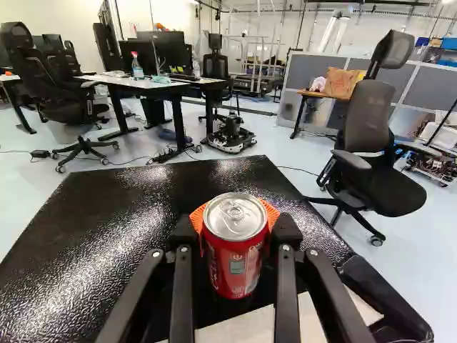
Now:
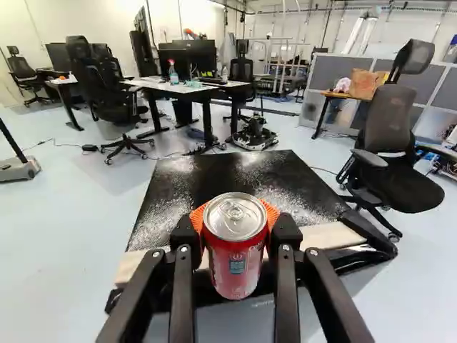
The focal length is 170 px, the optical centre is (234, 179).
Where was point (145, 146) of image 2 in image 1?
[107, 150]
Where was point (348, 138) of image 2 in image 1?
[325, 137]
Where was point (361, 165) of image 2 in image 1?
[343, 167]
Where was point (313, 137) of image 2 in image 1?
[291, 137]
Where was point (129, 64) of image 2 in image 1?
[92, 59]
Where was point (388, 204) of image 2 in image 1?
[372, 207]
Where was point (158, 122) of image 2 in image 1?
[124, 122]
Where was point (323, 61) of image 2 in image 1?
[298, 60]
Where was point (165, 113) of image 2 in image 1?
[134, 113]
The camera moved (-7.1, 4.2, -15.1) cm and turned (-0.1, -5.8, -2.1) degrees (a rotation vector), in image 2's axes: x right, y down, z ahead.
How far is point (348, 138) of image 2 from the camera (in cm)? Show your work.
In image 1: (325, 137)
Lens distortion: small
Without the rotation = (325, 137) rotated by (0.1, 5.8, 2.1) degrees = (350, 138)
Parallax in x = 350 - 348 = 2 px, too small to triangulate
Depth: about 308.8 cm
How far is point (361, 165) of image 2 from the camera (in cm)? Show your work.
In image 1: (343, 167)
Lens distortion: small
Without the rotation = (343, 167) rotated by (0.1, 5.8, 2.1) degrees = (369, 170)
Parallax in x = 369 - 361 = 8 px, too small to triangulate
Depth: about 115.3 cm
